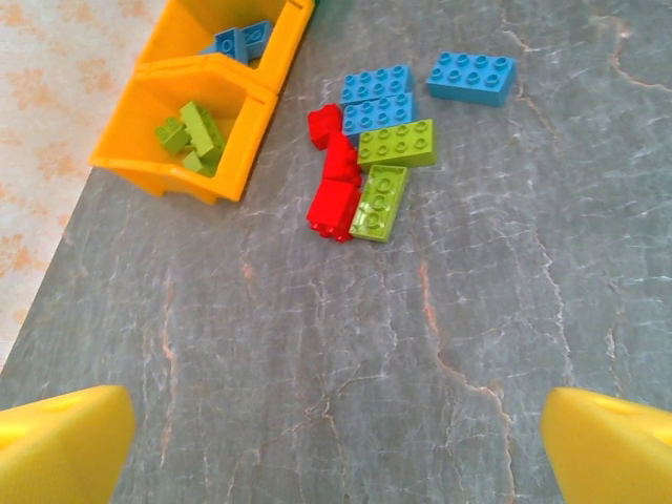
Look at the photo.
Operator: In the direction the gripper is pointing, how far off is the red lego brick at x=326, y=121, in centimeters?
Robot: Roughly 33.1 cm.
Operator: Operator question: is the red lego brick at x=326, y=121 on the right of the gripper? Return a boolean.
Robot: False
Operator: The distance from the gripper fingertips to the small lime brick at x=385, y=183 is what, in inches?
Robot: Roughly 10.7 in.
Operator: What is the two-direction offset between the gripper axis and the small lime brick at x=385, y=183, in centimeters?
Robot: 4.0 cm to the right, 2.6 cm down.
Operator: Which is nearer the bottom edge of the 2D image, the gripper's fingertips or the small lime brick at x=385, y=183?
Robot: The gripper's fingertips.
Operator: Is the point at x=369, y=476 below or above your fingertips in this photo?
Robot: Below.
